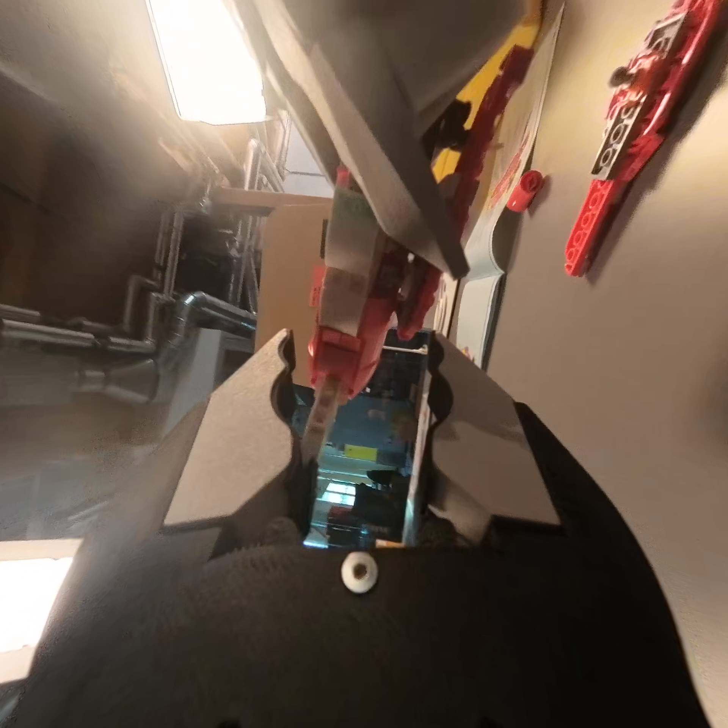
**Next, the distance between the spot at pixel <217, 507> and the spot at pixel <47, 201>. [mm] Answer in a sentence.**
A straight line from the spot at pixel <217, 507> to the spot at pixel <47, 201> would be 3069 mm long.

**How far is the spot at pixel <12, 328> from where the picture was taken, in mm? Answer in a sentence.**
In camera coordinates, the spot at pixel <12, 328> has a depth of 1685 mm.

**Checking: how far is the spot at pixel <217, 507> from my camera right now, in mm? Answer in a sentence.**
The spot at pixel <217, 507> is at a depth of 63 mm.

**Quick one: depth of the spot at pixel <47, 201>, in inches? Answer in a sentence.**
From where the picture was taken, the spot at pixel <47, 201> is about 80.0 in away.

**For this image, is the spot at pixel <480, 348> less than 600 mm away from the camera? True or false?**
True

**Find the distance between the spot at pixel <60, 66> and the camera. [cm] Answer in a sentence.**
In camera coordinates, the spot at pixel <60, 66> has a depth of 180.3 cm.

